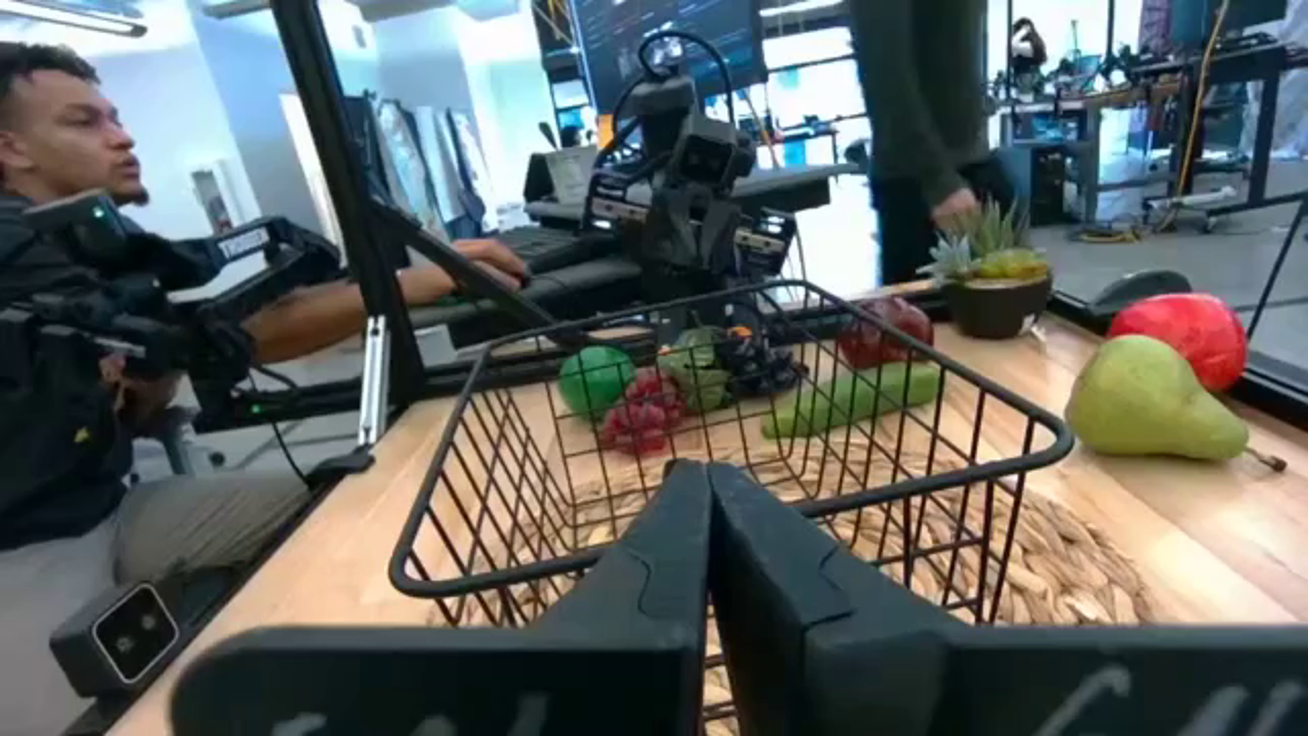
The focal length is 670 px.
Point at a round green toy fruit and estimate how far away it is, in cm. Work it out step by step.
Location: (597, 375)
Edges: (568, 404), (620, 352)
Apparent span = sqrt((620 - 568)**2 + (404 - 352)**2) = 74 px
Physical span ~ 6.6 cm
Distance from the camera = focal length * physical span / apparent span = 670 * 6.6 / 74 = 59.8 cm
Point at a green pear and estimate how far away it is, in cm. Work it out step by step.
Location: (1141, 409)
Edges: (1155, 452), (1161, 342)
Apparent span = sqrt((1161 - 1155)**2 + (452 - 342)**2) = 110 px
Physical span ~ 6.9 cm
Distance from the camera = focal length * physical span / apparent span = 670 * 6.9 / 110 = 42.0 cm
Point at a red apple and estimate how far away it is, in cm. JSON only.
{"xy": [1188, 319], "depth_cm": 45.4}
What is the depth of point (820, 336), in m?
0.74
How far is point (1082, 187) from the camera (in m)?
4.50
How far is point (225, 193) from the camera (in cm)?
423.5
